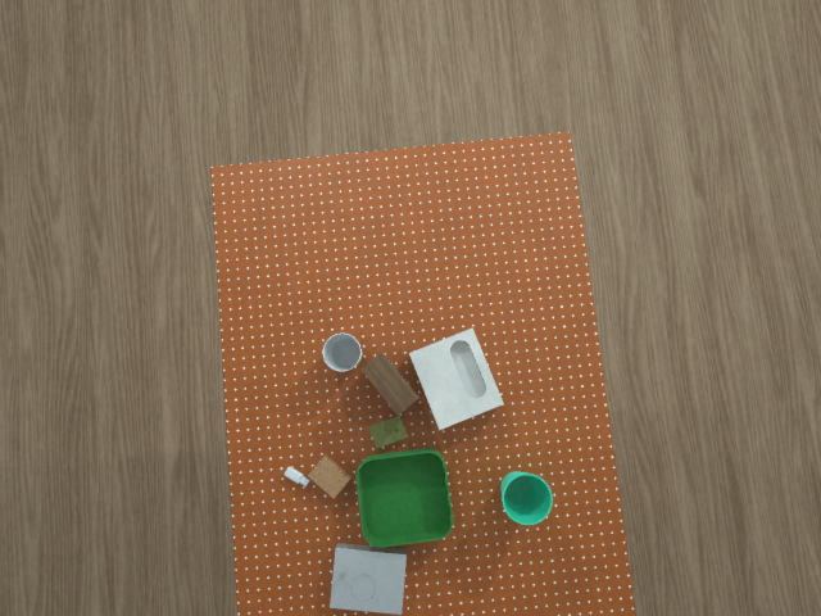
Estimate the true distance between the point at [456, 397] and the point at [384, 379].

13.8 cm

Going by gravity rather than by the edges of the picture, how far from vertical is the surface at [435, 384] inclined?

90 deg

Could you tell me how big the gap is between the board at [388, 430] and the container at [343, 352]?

11.0 cm

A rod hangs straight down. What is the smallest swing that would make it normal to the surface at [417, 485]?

0 deg

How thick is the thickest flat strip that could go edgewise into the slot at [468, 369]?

3.7 cm

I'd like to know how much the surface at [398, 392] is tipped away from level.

0 deg

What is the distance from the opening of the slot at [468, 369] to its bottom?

1.7 cm

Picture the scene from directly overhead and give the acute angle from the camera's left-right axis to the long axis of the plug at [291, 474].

30 deg

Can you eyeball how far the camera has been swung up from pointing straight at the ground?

7 deg

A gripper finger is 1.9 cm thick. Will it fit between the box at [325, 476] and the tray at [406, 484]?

no

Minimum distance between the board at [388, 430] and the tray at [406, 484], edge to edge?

1.1 cm

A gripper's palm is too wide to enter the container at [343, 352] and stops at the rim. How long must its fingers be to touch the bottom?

7.1 cm

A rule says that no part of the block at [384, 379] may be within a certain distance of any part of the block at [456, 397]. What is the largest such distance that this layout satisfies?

1.2 cm

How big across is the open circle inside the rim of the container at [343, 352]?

6.5 cm

